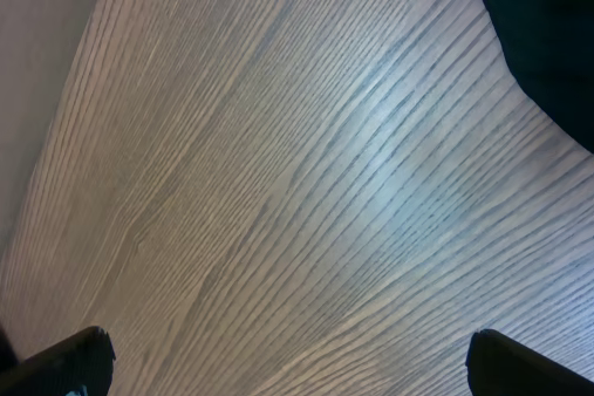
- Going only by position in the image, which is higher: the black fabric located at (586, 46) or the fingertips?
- the black fabric located at (586, 46)
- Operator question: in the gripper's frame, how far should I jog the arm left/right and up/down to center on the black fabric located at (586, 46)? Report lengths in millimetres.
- 170 mm right / 67 mm up
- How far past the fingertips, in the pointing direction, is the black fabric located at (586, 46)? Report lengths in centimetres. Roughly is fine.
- about 17 cm
